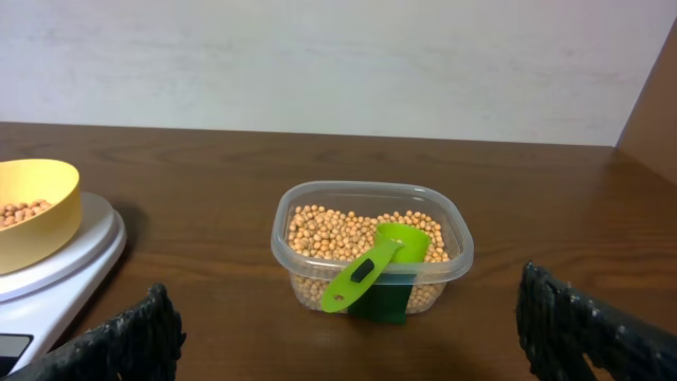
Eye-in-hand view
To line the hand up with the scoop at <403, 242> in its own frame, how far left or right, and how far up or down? 55 millimetres right and 87 millimetres down
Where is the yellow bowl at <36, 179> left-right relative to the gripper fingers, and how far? 284 millimetres left
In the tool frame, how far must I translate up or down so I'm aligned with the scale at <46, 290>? 114 millimetres down
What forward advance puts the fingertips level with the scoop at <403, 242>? About 167 millimetres
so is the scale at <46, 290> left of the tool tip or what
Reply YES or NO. YES
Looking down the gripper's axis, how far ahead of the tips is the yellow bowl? About 221 millimetres
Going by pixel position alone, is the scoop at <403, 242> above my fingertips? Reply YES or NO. YES
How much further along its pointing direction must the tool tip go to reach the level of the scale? About 138 millimetres
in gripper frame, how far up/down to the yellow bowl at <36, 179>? 54 millimetres down
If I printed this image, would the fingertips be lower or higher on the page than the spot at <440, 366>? Higher
